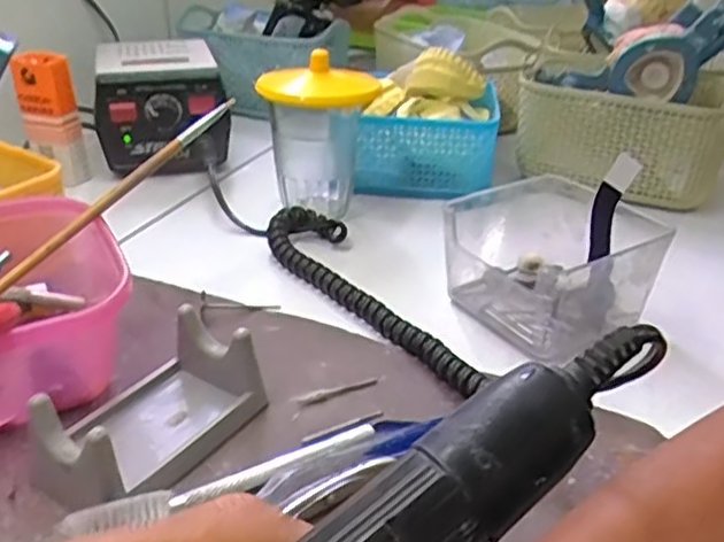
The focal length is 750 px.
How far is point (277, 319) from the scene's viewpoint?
42.4 cm

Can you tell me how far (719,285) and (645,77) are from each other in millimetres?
169

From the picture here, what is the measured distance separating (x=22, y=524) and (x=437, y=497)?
20.7 cm

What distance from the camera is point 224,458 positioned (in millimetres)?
327

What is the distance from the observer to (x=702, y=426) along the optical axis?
0.288m

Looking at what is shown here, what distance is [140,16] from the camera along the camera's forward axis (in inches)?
30.67

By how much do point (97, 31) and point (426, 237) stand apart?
0.406 metres

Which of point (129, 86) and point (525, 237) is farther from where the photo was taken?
point (129, 86)

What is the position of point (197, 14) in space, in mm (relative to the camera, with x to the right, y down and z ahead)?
(-169, -264, 768)

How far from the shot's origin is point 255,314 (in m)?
0.428

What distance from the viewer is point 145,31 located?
2.580 ft

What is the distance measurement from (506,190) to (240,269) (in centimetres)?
17.8

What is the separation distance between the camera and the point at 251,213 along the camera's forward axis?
57.5 centimetres

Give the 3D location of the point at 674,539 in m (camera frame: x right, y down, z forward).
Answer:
(0.098, 0.084, 0.234)

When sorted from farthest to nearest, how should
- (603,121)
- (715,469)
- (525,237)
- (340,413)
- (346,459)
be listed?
(603,121) → (525,237) → (340,413) → (346,459) → (715,469)

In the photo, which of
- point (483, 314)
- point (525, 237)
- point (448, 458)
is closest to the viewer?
point (448, 458)

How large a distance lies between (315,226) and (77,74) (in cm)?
33.7

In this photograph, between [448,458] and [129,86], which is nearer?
[448,458]

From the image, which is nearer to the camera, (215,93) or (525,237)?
(525,237)

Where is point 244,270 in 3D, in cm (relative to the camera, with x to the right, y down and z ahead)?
(-7.7, 0.0, 49.1)

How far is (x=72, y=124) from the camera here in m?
0.575

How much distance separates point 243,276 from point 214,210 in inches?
3.29

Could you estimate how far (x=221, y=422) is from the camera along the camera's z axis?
342 mm
